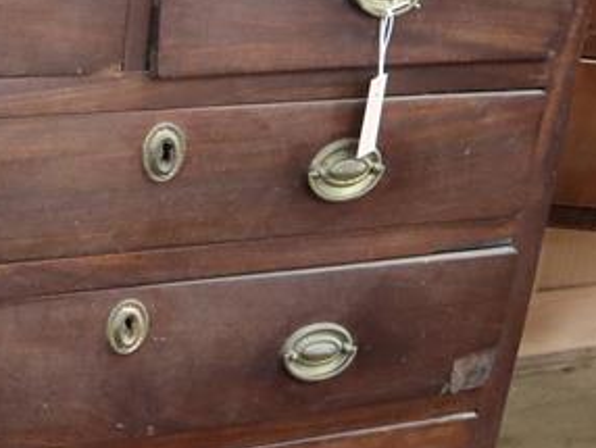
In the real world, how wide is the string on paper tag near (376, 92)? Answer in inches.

~0.6 inches.

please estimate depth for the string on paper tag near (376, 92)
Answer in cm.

~192.5 centimetres.

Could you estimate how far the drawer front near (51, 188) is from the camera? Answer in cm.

~186.0 centimetres.

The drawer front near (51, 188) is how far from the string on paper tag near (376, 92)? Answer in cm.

~33.5 centimetres.

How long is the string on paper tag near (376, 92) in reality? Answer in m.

~0.142 metres.

